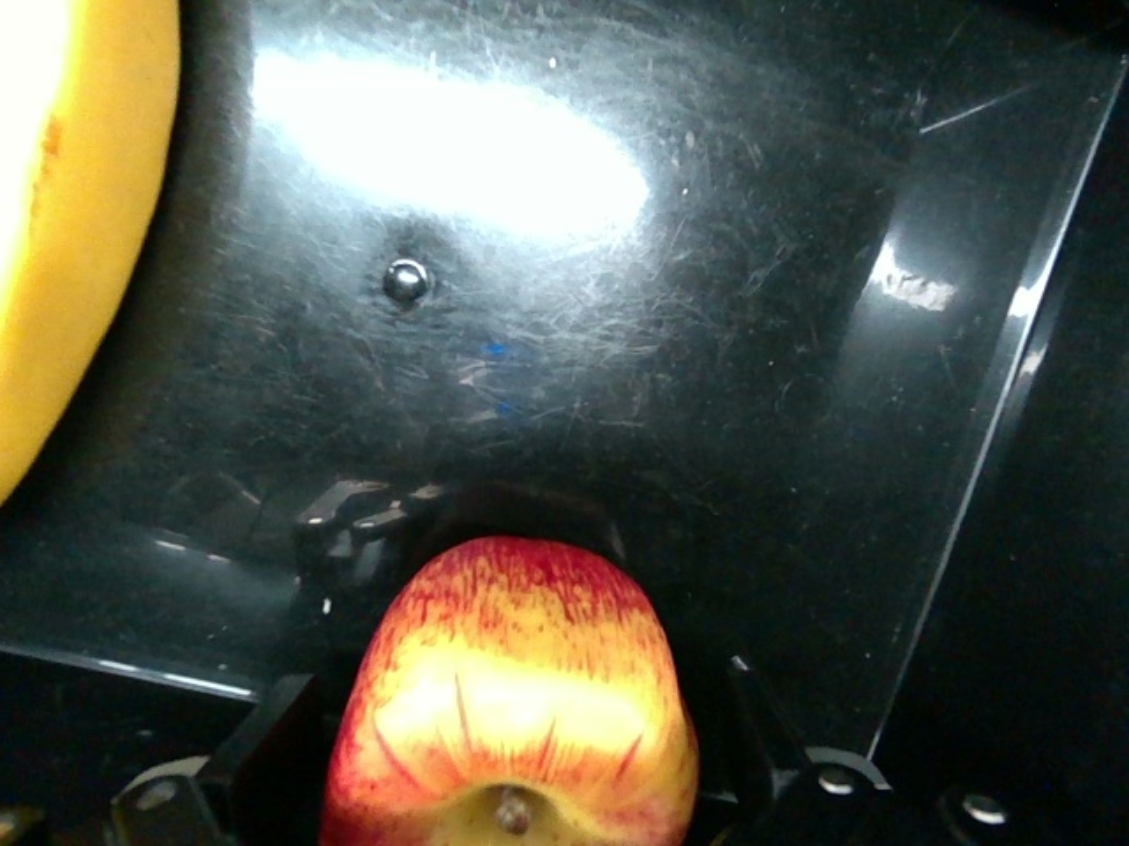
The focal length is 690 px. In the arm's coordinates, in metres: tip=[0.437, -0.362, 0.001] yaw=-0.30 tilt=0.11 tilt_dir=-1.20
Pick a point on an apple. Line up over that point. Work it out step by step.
Apple: at (510, 686)
Where the gripper would land: (526, 675)
Offset right in the image ≈ -0.002 m
Offset up in the image ≈ 0.033 m
Image right, in the arm's axes = (cos(yaw), sin(yaw)) = (cos(-0.30), sin(-0.30)) = (0.955, -0.296)
Image up, in the arm's axes = (-sin(yaw), cos(yaw)) = (0.296, 0.955)
Move = offset right · image right + offset up · image up = -0.002 · (0.955, -0.296) + 0.033 · (0.296, 0.955) = (0.008, 0.032) m
New position = tip + move = (0.437, -0.362) + (0.008, 0.032) = (0.445, -0.330) m
Length of the move = √(0.008² + 0.032²) = 0.033 m
Lined up to begin with (within 0.02 m)? 0.033 ≥ 0.02, so no
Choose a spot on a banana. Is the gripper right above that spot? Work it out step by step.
Banana: at (69, 231)
Where the gripper would land: (526, 675)
Offset right in the image ≈ -0.079 m
Offset up in the image ≈ 0.105 m
Image right, in the arm's axes = (cos(yaw), sin(yaw)) = (cos(-0.30), sin(-0.30)) = (0.955, -0.296)
Image up, in the arm's axes = (-sin(yaw), cos(yaw)) = (0.296, 0.955)
Move = offset right · image right + offset up · image up = -0.079 · (0.955, -0.296) + 0.105 · (0.296, 0.955) = (-0.044, 0.124) m
New position = tip + move = (0.437, -0.362) + (-0.044, 0.124) = (0.393, -0.238) m
Length of the move = √((-0.044)² + 0.124²) = 0.132 m
Lined up (within 0.02 m)? 0.132 ≥ 0.02, so no
